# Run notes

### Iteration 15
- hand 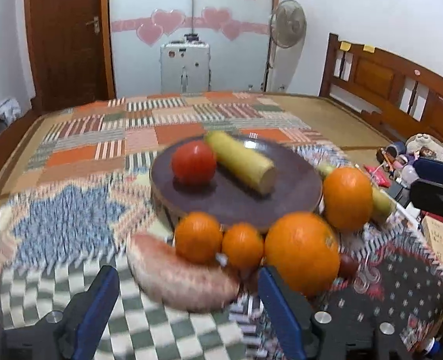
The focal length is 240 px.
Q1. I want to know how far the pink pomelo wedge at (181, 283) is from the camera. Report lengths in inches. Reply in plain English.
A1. Approximately 5.8 inches.

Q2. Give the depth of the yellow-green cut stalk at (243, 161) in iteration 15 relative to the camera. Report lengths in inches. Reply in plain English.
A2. About 10.4 inches from the camera.

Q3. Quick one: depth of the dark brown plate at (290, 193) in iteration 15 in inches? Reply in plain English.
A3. Estimated at 10.3 inches.


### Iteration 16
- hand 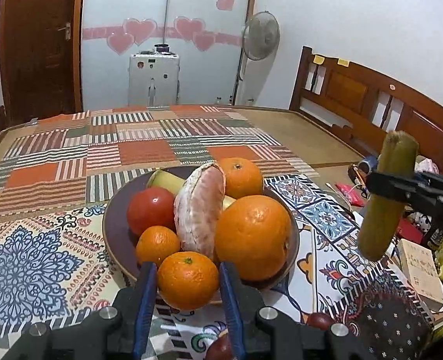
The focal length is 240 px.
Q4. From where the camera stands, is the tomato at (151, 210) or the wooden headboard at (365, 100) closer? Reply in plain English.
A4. The closer one is the tomato.

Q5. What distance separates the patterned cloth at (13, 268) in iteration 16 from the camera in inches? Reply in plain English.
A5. Depth: 6.1 inches.

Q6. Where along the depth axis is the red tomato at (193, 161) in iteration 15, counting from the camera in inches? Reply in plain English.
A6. I'd estimate 9.3 inches.

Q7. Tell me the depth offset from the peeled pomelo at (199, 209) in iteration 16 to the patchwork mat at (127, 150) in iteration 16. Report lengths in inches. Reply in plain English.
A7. The patchwork mat at (127, 150) in iteration 16 is 22.4 inches farther back.

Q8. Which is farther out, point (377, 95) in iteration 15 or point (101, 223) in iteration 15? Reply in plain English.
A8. Point (377, 95) in iteration 15.

